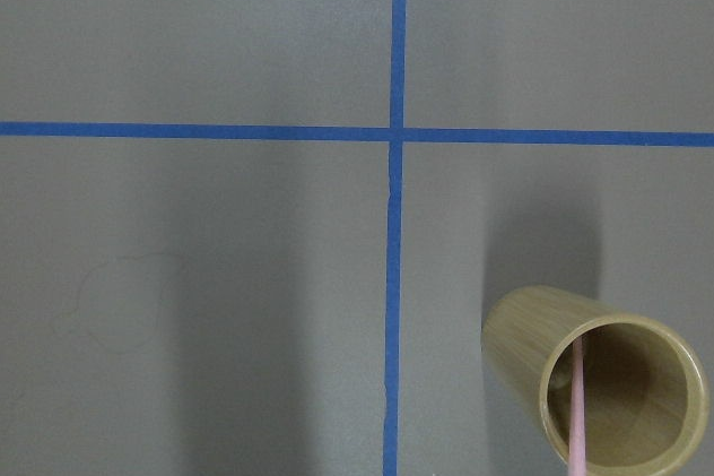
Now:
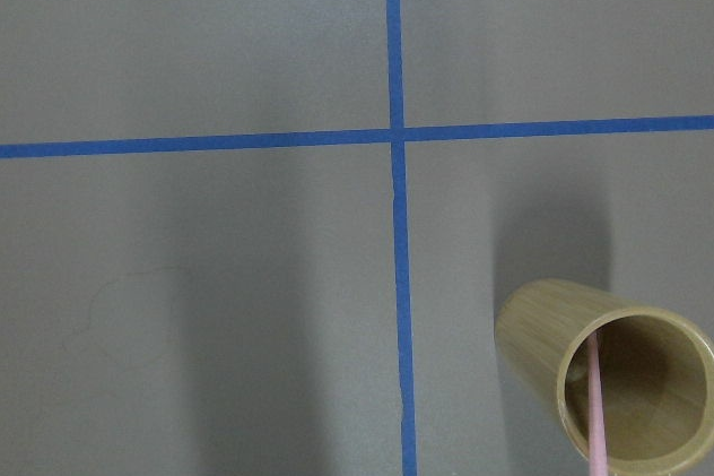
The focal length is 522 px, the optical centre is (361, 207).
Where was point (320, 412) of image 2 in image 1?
[304, 406]
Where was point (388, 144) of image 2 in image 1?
[386, 143]
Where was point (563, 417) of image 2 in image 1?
[544, 420]
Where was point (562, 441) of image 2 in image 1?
[542, 447]
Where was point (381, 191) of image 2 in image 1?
[377, 189]
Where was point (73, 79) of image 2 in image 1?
[77, 61]
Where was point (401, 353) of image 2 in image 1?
[388, 351]
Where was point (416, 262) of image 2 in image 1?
[407, 262]
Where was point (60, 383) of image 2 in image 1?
[45, 364]
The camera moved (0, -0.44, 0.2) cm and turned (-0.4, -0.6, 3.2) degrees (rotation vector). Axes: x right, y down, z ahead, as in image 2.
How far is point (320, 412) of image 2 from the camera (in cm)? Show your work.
Same point in image 1: (304, 406)
Lens distortion: small
Corrected for the turn = (304, 406) rotated by (0.4, 0.6, -3.2) degrees = (321, 404)
Disparity in y = 404 - 412 = -8 px, too small to triangulate
Estimated depth ≈ 37.2 cm
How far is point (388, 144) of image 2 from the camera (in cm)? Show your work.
Same point in image 1: (386, 143)
Lens distortion: small
Corrected for the turn = (386, 143) rotated by (0.4, 0.6, -3.2) degrees = (388, 138)
Disparity in y = 138 - 144 = -6 px, too small to triangulate
Estimated depth ≈ 37.3 cm
